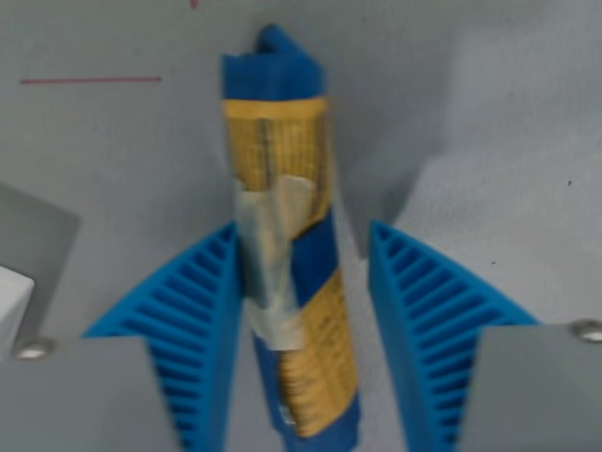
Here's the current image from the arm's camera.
Relative to the camera, the point at <528, 141> sits at a depth of 19.4 cm.
The point at <546, 215> sits 20.5 cm from the camera.
The range from the camera to the point at <523, 16> is 17.7 cm.
The point at <45, 34> is at a depth of 17.8 cm.
The point at <295, 15> appears at a camera distance of 17.6 cm.
The scene depth at the point at <6, 155> is 19.4 cm.
